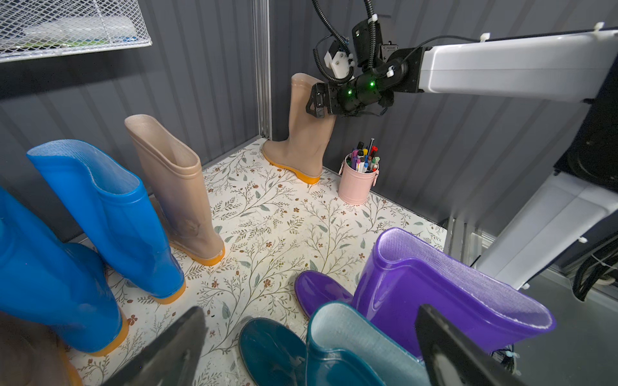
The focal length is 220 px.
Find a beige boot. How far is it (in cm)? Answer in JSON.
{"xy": [179, 205], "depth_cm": 34.7}
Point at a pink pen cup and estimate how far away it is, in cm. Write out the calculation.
Pixel: (357, 182)
Opposite edges: (341, 175), (371, 186)
Span in the image = √((371 - 341)² + (186 - 175)²) = 32 px
Physical span ≈ 8.8 cm
Distance = focal length · physical span / span in the image = 220 · 8.8 / 32 = 60.5 cm
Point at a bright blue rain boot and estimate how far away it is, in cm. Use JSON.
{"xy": [99, 190], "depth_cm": 23.7}
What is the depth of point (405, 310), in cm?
25.3
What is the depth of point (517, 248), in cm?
29.9
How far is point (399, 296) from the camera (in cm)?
25.0
